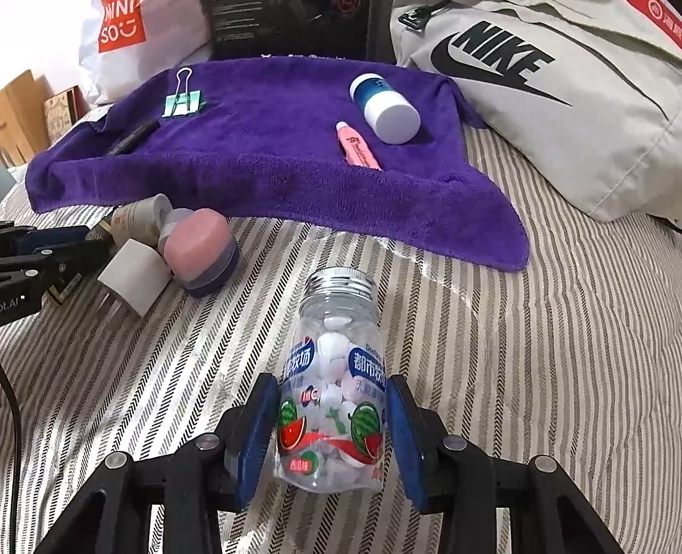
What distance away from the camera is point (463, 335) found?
0.137 metres

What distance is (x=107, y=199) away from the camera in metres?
0.181

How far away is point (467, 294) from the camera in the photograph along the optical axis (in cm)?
14.9

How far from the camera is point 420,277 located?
15.5 centimetres

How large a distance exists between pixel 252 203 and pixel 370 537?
0.558 feet

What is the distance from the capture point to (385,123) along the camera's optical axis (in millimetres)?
204

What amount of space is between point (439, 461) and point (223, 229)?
12.1cm

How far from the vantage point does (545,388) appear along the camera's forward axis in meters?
0.121

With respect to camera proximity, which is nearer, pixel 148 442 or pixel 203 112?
pixel 148 442

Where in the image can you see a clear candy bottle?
(333, 395)

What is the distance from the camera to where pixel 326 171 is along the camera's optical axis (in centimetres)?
14.5

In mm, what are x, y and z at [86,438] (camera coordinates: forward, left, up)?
(96, 120, -73)

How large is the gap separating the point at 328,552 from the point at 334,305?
9.4cm

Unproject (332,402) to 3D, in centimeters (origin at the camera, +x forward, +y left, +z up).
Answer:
(8.8, 0.2, -3.7)

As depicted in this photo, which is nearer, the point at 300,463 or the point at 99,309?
the point at 300,463

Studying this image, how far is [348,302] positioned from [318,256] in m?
0.054

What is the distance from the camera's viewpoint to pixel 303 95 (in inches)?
10.70

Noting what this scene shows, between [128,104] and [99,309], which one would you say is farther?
[128,104]
